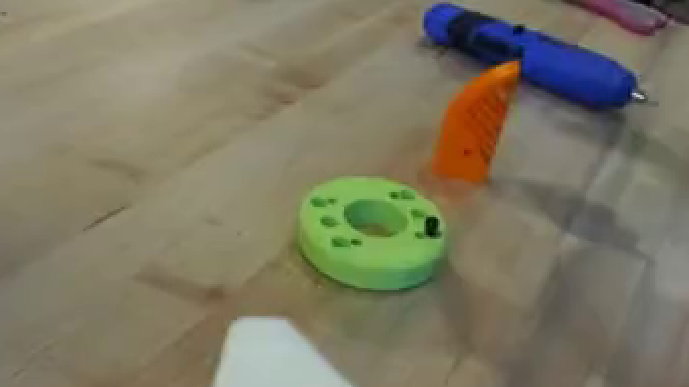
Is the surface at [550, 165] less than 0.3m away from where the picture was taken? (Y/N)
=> N
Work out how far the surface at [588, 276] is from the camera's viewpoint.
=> 0.447m
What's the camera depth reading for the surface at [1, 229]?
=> 0.405m
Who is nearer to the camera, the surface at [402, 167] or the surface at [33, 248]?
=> the surface at [33, 248]
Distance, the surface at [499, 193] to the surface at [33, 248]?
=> 0.292m
